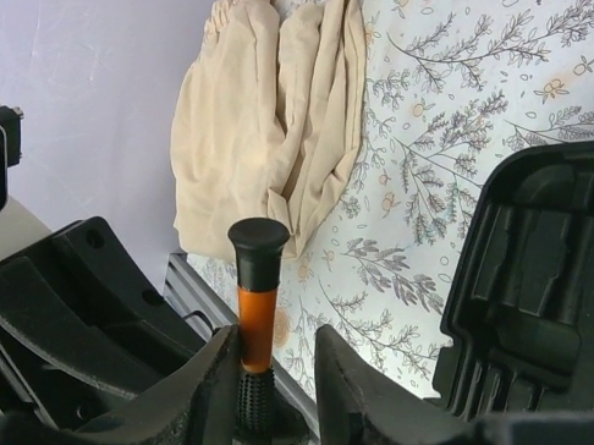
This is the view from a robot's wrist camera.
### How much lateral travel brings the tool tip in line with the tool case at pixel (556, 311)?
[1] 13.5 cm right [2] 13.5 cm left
1

